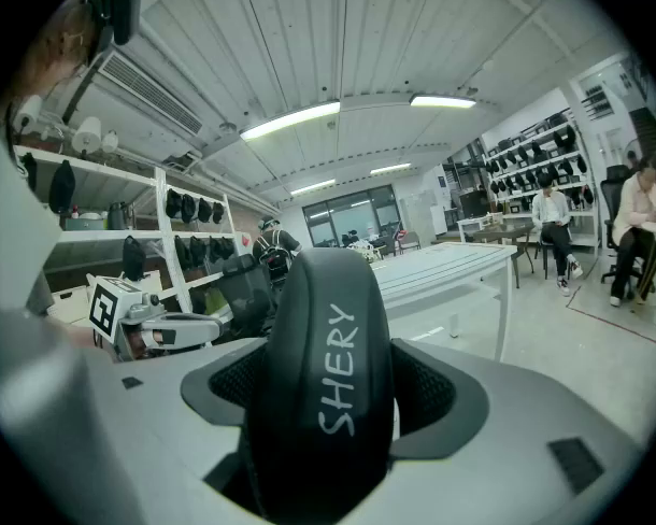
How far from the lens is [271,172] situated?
10.626 ft

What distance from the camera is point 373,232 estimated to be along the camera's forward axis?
502.4cm

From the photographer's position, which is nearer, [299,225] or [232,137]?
[232,137]

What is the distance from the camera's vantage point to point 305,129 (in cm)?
215.4

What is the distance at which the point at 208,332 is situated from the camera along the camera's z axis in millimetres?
173

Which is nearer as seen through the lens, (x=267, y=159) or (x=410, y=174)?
(x=267, y=159)

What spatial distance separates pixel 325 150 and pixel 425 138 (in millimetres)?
2519

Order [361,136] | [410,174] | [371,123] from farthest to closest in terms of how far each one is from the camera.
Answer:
[410,174], [361,136], [371,123]

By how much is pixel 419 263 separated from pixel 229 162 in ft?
10.749

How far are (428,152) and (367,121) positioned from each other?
2422 mm

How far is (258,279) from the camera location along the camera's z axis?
160.8 centimetres

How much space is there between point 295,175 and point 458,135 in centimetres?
432.8

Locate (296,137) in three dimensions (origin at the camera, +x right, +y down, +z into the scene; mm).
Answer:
(-549, -2113, 2296)

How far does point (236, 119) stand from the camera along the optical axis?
1.479 meters

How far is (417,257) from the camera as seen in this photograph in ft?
2.830

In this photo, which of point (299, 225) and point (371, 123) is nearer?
point (371, 123)

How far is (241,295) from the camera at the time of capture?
1.469m

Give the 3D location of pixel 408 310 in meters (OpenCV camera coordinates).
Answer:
(0.413, 0.250, 0.768)

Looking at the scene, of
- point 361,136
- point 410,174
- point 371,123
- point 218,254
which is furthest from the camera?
point 410,174

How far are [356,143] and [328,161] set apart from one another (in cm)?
82.6

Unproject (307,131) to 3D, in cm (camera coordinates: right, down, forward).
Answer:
(-36.0, -215.8, 222.4)

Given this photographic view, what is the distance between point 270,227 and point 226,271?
0.801 m

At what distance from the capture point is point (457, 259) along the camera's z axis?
2.004 ft
